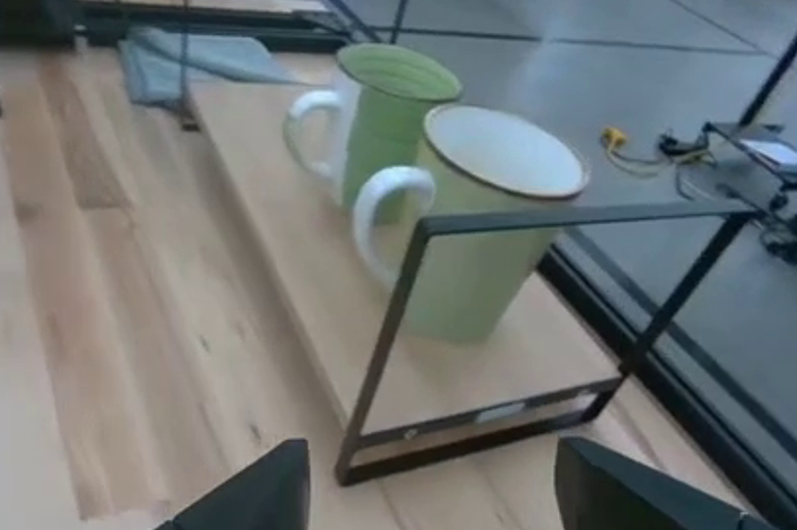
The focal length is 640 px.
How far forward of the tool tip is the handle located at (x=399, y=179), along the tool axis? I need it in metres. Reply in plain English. Only counting the approach direction, the handle located at (x=399, y=179) is forward of the fingertip plane by 0.244 metres.
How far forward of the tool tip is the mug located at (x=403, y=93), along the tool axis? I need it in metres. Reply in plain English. Only counting the approach direction, the mug located at (x=403, y=93) is forward of the fingertip plane by 0.376 metres.
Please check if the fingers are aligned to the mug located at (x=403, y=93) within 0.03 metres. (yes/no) No.
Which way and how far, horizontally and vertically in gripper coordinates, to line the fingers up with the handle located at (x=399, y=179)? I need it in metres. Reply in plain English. The in-plane displacement from the gripper axis to the handle located at (x=399, y=179) amounts to 0.003 metres right and 0.023 metres up.
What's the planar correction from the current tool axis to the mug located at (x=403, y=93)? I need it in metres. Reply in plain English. In gripper coordinates, pointing the fingers straight at the mug located at (x=403, y=93) calls for a shift of 0.010 metres right and 0.068 metres up.
